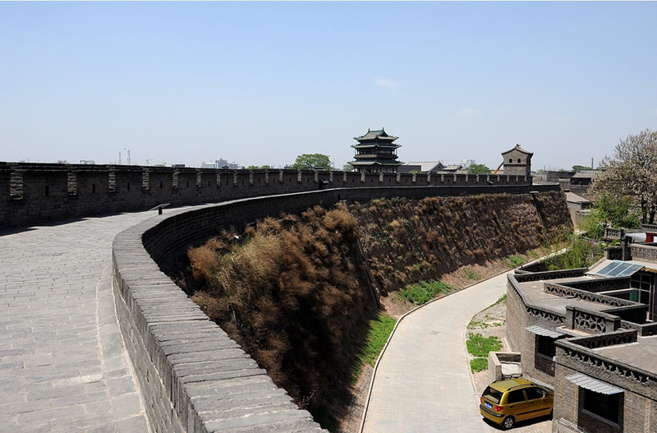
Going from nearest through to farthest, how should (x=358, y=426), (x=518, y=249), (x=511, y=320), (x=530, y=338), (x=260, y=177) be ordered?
(x=358, y=426) < (x=530, y=338) < (x=511, y=320) < (x=260, y=177) < (x=518, y=249)

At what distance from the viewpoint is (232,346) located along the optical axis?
3.98 meters

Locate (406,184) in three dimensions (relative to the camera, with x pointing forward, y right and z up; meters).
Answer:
(39.00, 5.87, 2.42)

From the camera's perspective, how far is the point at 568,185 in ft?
212

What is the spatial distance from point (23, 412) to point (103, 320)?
7.73ft

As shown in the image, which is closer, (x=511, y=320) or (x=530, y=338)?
(x=530, y=338)

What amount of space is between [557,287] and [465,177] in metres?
26.3

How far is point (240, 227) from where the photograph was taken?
16453mm

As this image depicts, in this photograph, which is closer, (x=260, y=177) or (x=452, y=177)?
(x=260, y=177)

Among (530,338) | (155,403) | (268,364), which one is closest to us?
(155,403)

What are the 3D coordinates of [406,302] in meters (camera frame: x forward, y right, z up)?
(26.77, 4.03, -4.48)

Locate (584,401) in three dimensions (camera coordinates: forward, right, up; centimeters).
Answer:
(1341, 666, -481)

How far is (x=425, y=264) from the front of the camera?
30.6 m

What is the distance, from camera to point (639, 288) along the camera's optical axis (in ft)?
74.7

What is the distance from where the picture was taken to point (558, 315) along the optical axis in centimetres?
1647

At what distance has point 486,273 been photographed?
34688mm

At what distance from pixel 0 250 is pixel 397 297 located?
1956 centimetres

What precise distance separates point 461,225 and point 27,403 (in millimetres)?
34150

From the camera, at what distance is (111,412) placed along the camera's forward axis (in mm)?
4547

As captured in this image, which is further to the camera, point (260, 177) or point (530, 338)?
point (260, 177)

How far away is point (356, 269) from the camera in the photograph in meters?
24.6

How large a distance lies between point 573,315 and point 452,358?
5.30 m

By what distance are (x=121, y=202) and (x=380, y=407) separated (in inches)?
436
